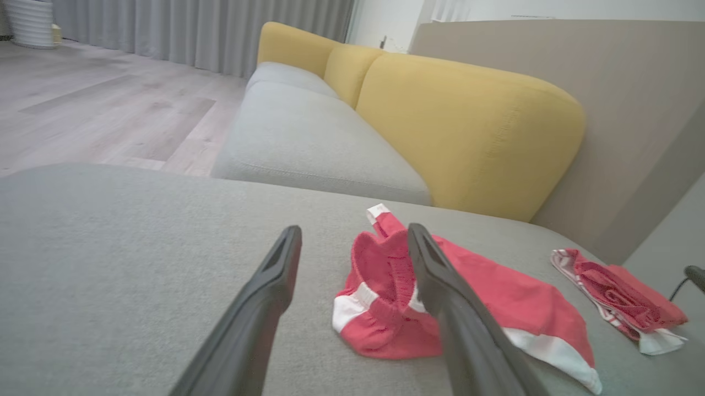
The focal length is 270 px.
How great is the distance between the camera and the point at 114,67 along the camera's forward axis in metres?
2.175

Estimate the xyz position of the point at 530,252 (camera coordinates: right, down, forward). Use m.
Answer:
(0.320, 0.076, 0.478)

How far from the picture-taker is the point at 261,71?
182.6 cm

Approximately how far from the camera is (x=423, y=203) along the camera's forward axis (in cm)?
74.5

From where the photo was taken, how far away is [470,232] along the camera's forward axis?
47.3 cm

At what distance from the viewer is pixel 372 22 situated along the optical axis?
2.452 m

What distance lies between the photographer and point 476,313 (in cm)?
6.7

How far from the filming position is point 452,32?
53.45 inches

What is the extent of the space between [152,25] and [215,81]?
100.4 cm

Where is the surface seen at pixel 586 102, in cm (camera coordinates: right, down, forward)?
(66.4, -30.7, 73.5)

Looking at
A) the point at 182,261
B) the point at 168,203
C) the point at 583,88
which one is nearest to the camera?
the point at 182,261

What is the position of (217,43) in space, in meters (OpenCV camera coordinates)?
(-1.550, -1.914, 3.024)

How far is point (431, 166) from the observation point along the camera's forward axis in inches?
33.20

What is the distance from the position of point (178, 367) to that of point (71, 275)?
12.9 cm

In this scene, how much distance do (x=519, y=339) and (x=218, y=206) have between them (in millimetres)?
364

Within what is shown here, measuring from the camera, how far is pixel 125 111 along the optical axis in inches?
57.60

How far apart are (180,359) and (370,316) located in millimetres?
145

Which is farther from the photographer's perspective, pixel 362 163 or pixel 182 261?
pixel 362 163

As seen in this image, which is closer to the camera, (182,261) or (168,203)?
(182,261)

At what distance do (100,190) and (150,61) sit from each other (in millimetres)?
3372

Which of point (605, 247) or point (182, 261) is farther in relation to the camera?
point (605, 247)

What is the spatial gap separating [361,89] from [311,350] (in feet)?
5.138

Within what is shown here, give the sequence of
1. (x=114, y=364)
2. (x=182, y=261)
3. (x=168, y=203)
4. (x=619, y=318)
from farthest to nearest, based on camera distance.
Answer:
(x=619, y=318), (x=168, y=203), (x=182, y=261), (x=114, y=364)
